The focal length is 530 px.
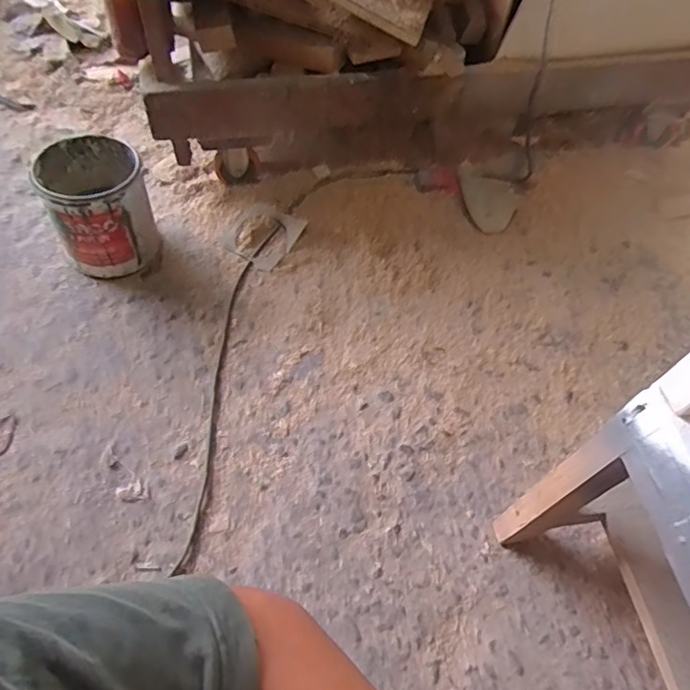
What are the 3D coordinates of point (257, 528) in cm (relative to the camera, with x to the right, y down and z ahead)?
(-13.5, 28.2, 81.1)

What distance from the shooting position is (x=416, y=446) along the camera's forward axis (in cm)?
89.6

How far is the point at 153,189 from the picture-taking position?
3.948ft

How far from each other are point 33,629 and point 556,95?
4.073 ft

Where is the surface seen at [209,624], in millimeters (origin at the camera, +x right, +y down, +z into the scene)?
(-74, 153, 289)

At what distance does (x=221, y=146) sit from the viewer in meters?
1.103

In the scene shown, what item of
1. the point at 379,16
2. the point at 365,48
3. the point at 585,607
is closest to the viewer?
the point at 585,607

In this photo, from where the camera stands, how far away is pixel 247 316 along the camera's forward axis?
1019 millimetres

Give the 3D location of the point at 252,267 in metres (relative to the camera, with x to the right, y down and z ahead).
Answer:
(-0.189, -0.158, 1.084)

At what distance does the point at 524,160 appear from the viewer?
1237mm

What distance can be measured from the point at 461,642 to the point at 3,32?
1.907 metres

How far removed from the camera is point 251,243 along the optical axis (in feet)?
3.668

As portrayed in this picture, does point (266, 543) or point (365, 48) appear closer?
point (266, 543)

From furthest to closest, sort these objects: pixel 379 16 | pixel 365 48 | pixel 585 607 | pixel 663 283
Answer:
pixel 663 283 → pixel 365 48 → pixel 379 16 → pixel 585 607

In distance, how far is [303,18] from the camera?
983 mm

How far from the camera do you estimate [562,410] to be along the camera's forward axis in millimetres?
959

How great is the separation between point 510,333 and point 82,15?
5.112ft

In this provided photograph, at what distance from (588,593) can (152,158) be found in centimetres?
125.5

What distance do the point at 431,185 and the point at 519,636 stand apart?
2.972ft

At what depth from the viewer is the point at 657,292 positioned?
1113mm

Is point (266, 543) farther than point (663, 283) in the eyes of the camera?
No

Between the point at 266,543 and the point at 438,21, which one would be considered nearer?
the point at 266,543

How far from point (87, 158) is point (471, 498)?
96.0cm
